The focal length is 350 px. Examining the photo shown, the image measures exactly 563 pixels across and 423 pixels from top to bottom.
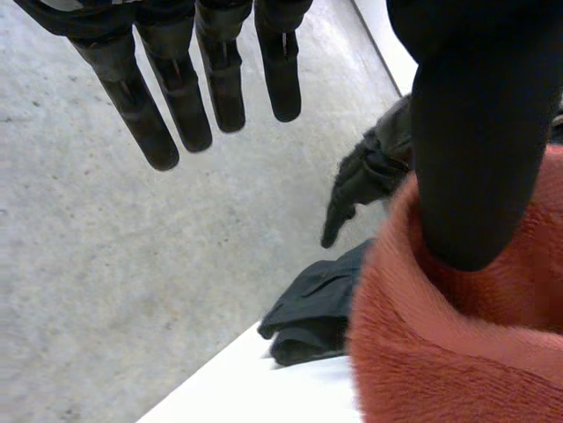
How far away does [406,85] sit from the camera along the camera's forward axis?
8.096ft

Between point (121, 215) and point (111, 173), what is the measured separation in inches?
3.62

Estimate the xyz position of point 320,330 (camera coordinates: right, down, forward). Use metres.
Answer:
(0.049, 0.149, 0.445)

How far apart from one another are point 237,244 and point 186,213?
0.514 ft

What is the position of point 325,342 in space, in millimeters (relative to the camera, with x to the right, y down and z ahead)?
(56, 164, 443)

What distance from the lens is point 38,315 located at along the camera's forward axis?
20.85 inches

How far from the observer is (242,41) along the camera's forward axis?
4.061ft

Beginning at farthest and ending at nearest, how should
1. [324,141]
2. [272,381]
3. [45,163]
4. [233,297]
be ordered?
1. [324,141]
2. [233,297]
3. [45,163]
4. [272,381]

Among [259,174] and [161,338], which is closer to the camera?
[161,338]

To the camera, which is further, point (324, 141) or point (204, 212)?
point (324, 141)

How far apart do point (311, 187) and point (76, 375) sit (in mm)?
875

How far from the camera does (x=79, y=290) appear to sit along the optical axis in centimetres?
58.2

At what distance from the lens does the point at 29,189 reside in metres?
0.583

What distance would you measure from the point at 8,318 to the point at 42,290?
2.23 inches

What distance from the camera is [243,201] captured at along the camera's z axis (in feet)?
3.105

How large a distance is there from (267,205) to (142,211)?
384 millimetres

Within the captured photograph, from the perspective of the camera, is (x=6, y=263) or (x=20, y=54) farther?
(x=20, y=54)

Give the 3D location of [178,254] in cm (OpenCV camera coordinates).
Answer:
(-22.5, 8.6, 74.4)

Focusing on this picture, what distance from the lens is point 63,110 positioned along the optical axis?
676 millimetres

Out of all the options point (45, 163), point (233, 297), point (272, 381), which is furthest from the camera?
point (233, 297)

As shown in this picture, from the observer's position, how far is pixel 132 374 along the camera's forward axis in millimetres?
593

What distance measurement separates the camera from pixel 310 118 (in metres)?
1.396

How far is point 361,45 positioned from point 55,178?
219.1cm
